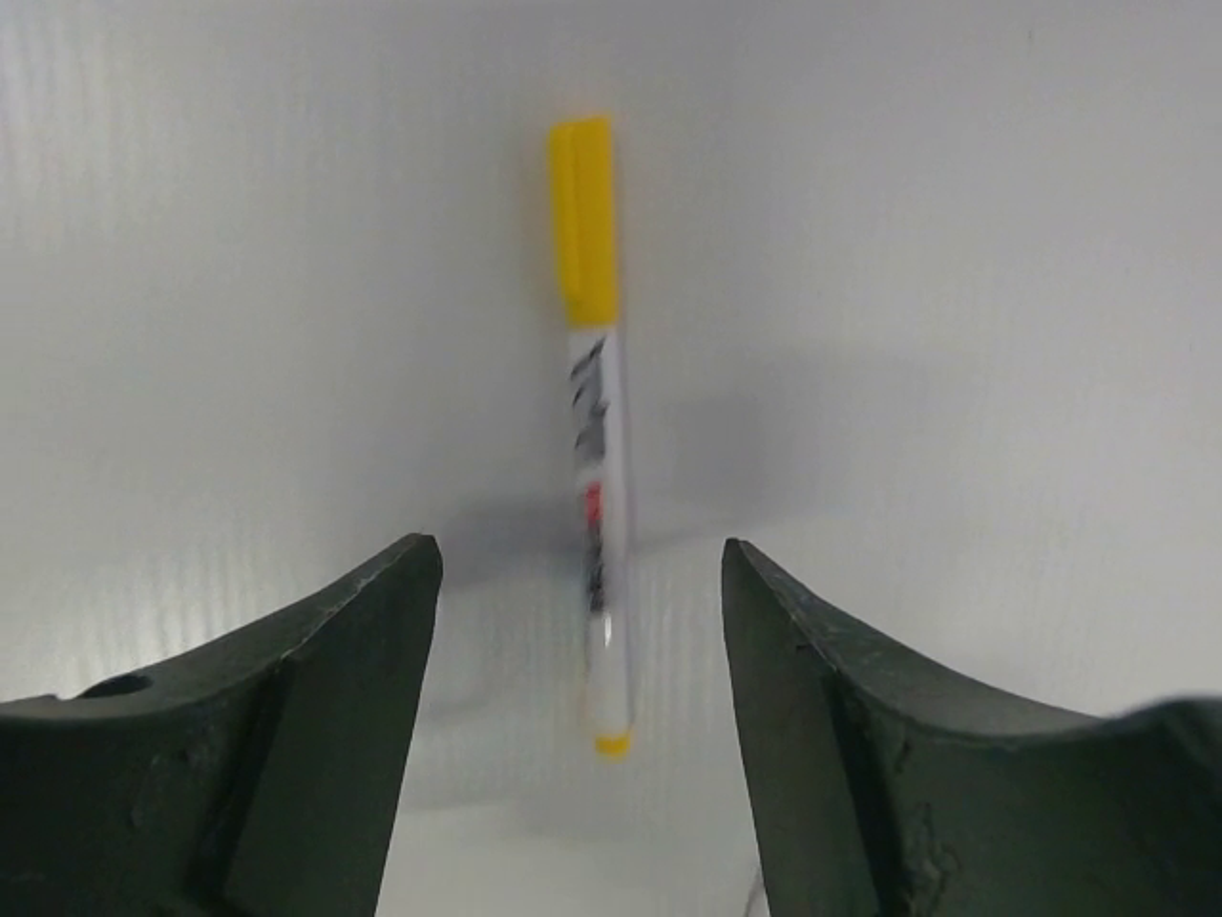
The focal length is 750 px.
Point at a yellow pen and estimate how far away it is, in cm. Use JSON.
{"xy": [579, 144], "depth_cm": 14.2}
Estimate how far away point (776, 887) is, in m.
0.100
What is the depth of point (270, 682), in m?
0.078
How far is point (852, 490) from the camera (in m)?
0.183
